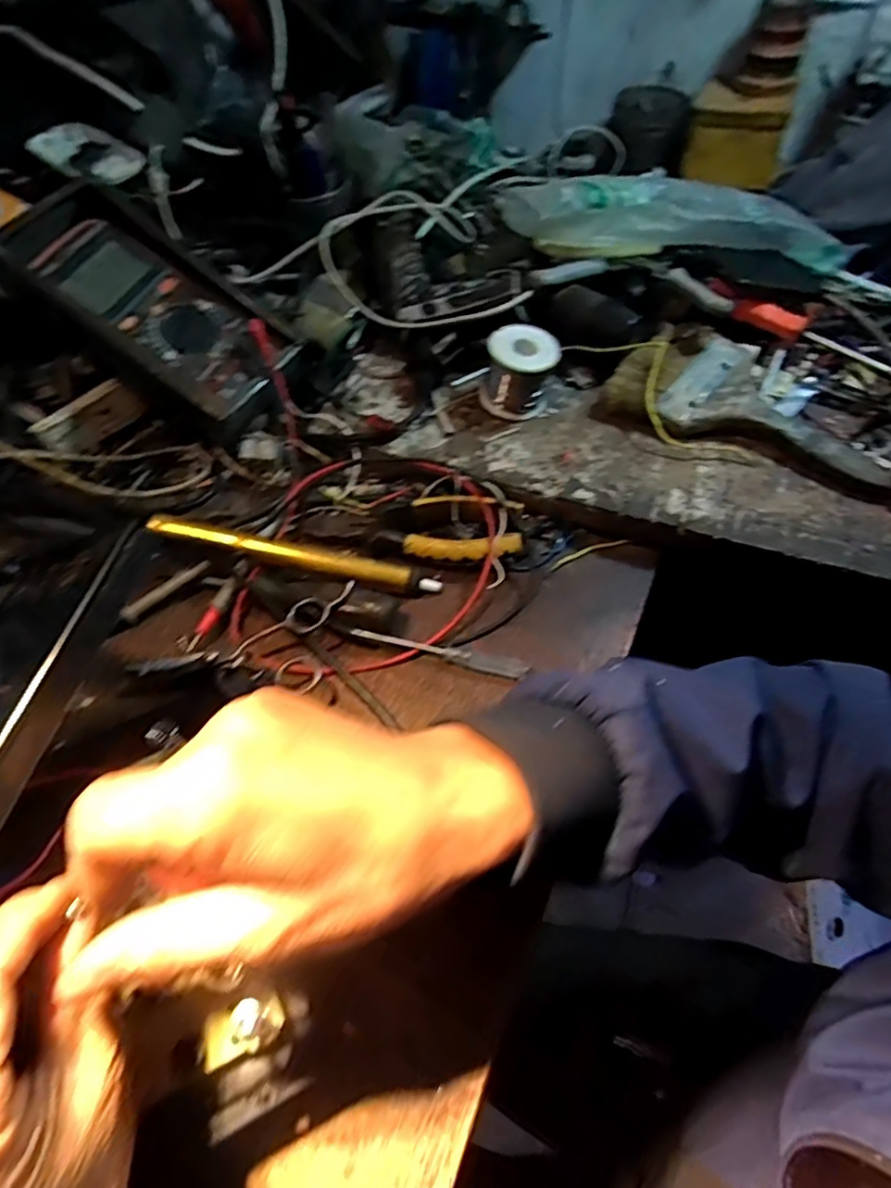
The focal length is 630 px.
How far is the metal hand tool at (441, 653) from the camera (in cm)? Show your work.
Opposite edges: (346, 633), (527, 673)
Real size parallel to the image plane ≈ 11.8 cm
Size in the image = √((527 - 346)² + (673 - 633)²) = 185 px
Depth = focal length × real size / size in the image = 630 × 11.8 / 185 = 40.2 cm
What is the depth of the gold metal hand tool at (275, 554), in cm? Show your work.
Opposite edges: (147, 521), (442, 589)
Real size parallel to the image plane ≈ 20.5 cm
Size in the image = √((442 - 147)² + (589 - 521)²) = 303 px
Depth = focal length × real size / size in the image = 630 × 20.5 / 303 = 42.6 cm
